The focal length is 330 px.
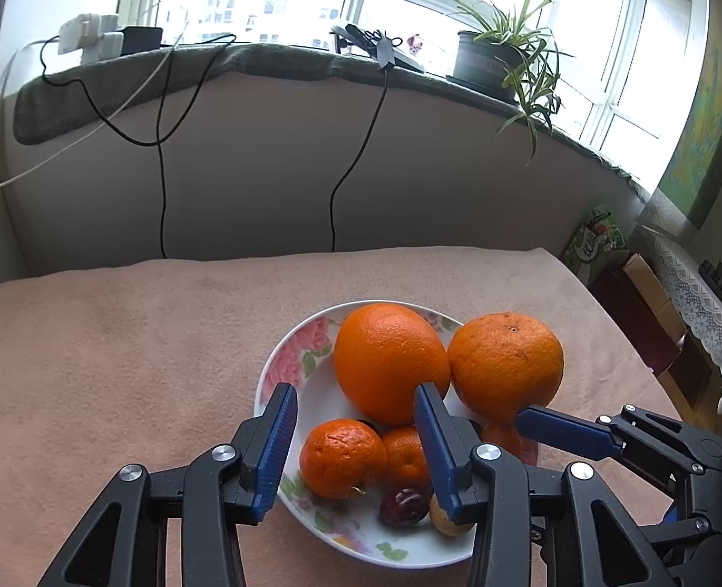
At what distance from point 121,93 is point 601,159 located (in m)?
0.894

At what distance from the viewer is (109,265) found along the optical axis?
1.166ft

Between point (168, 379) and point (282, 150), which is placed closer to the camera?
point (168, 379)

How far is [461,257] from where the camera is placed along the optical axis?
376 mm

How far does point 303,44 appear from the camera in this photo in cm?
87.1

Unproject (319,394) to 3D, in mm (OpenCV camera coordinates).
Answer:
(-25, 61, 190)

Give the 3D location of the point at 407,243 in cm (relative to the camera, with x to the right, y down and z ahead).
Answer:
(7.8, -8.4, 53.8)

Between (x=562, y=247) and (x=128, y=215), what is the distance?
93.9 centimetres

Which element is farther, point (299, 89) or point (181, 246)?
point (181, 246)

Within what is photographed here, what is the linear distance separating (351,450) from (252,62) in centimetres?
37.4

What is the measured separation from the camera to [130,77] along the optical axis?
227 millimetres

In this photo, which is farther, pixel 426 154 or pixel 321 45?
pixel 321 45

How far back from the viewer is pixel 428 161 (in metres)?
0.445

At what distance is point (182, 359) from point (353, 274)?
170 millimetres

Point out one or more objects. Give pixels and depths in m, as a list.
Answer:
- pink cloth [98,357]: 0.174 m
- small mandarin [342,457]: 0.125 m

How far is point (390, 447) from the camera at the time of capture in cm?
15.2

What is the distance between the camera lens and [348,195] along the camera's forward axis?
17.17 inches

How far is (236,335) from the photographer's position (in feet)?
0.727
